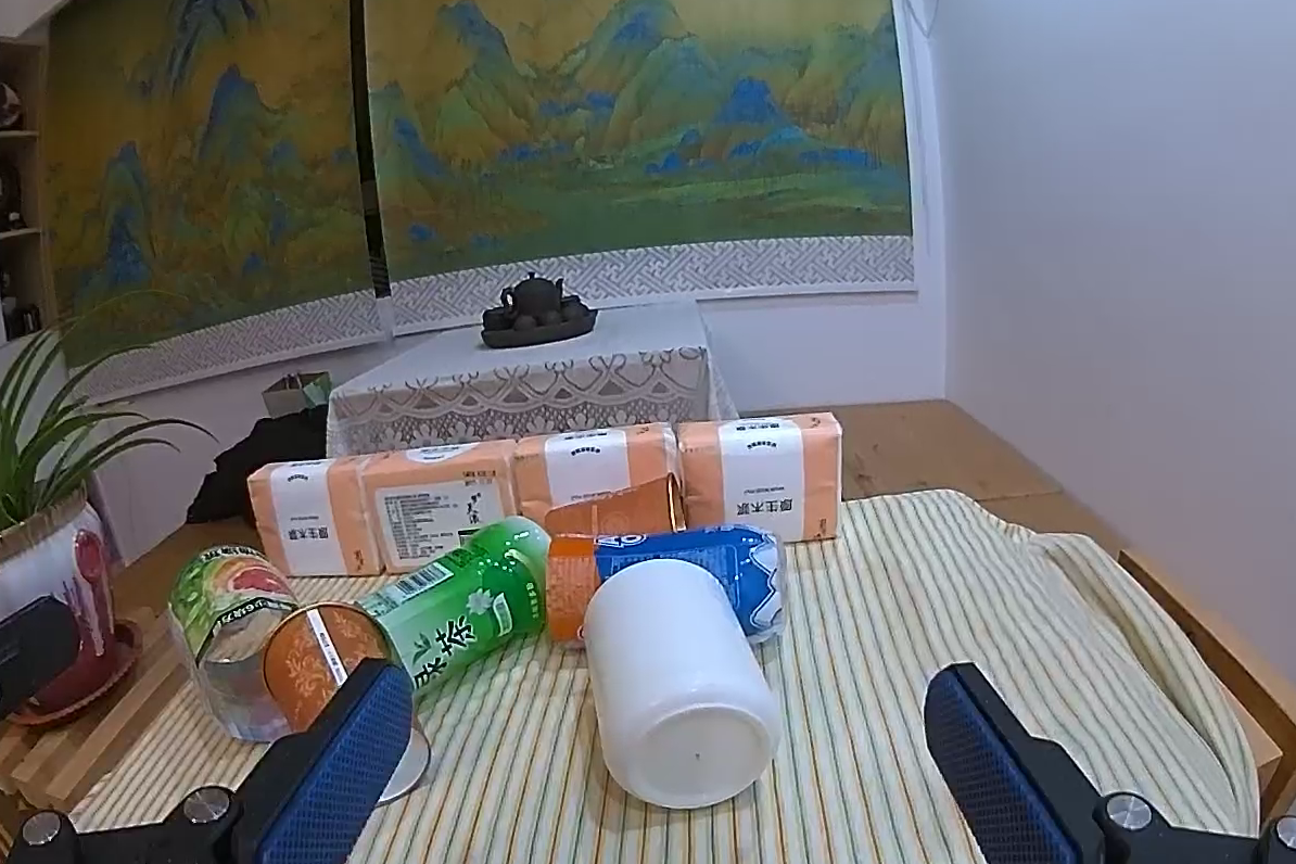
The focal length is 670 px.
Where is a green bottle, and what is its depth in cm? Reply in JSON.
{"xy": [472, 599], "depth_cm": 34.6}
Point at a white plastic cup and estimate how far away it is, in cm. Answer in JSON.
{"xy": [689, 718], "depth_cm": 23.3}
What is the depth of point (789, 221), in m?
1.69
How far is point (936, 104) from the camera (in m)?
1.53
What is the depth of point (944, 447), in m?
1.51
